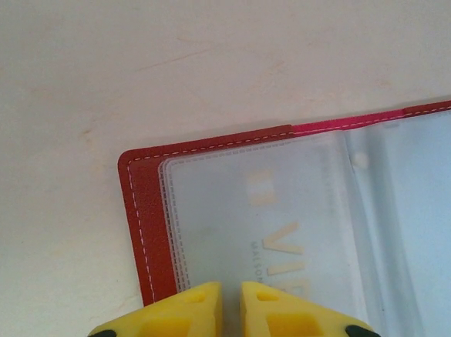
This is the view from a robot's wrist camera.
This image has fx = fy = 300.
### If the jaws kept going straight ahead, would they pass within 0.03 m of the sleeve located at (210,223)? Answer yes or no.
yes

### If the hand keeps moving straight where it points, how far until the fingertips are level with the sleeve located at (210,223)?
0.018 m

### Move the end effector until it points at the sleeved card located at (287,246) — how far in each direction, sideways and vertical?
0.020 m to the right, 0.007 m up

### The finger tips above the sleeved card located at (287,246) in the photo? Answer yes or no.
no

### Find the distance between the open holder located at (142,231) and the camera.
0.102 m

